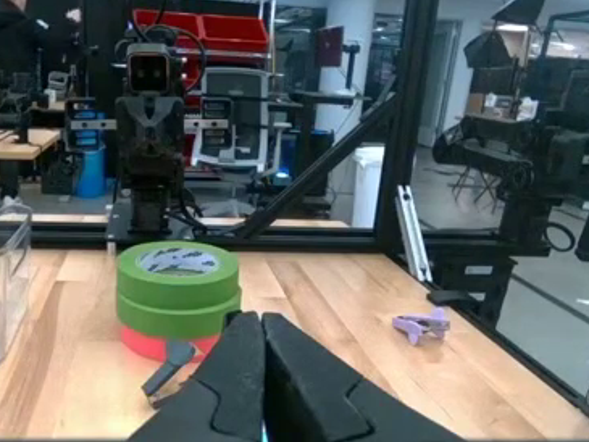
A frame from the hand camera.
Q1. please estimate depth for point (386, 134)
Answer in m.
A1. 0.798 meters

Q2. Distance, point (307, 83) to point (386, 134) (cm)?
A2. 303.5 centimeters

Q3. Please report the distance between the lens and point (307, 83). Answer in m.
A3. 3.718 meters

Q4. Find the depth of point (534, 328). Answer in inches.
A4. 102.2 inches

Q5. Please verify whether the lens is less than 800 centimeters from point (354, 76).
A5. Yes

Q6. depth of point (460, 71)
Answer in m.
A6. 4.889 meters

